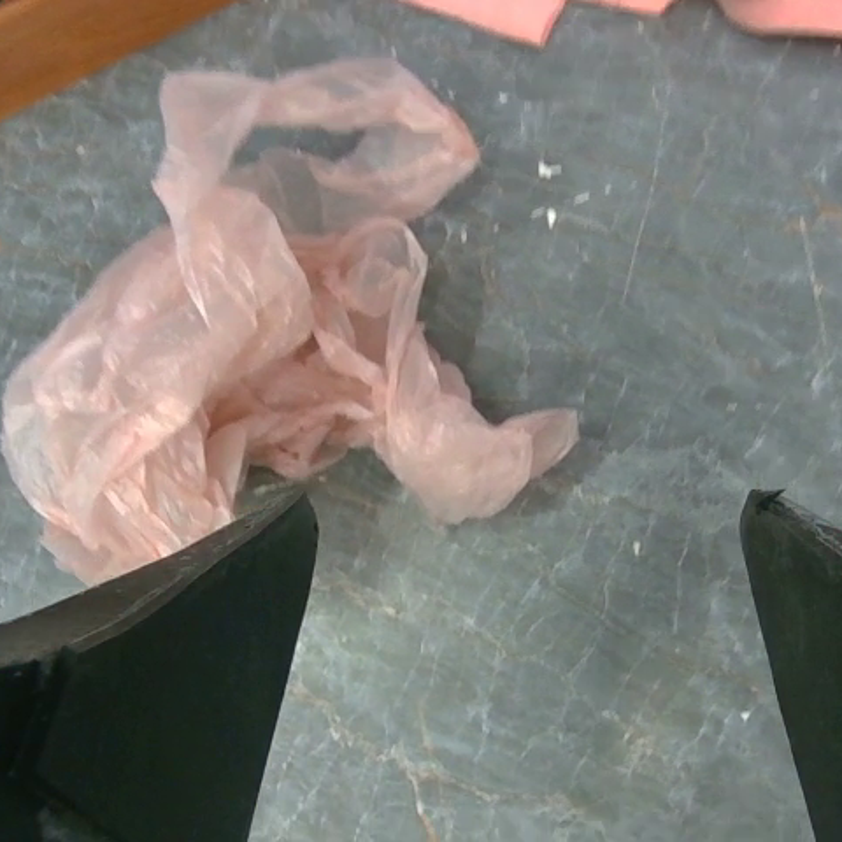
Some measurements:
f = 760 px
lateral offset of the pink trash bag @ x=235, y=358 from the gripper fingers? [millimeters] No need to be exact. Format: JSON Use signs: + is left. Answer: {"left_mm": 92}
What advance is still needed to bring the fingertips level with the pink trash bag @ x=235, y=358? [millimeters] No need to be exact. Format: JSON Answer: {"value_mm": 85}
